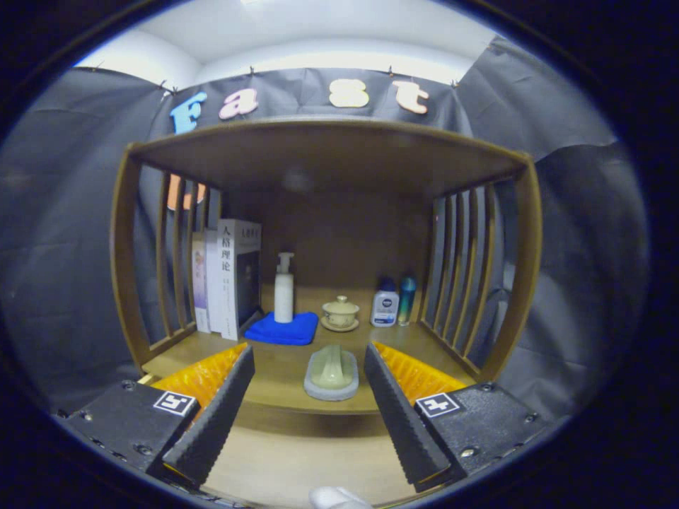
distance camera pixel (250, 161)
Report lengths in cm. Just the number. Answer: 31.8
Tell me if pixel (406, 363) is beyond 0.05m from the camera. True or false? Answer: True
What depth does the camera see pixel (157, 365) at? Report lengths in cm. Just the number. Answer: 23.8
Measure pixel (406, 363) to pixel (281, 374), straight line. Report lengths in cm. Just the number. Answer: 26.7
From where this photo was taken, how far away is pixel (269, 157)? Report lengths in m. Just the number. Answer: 0.306
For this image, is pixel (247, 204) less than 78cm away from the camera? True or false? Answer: True
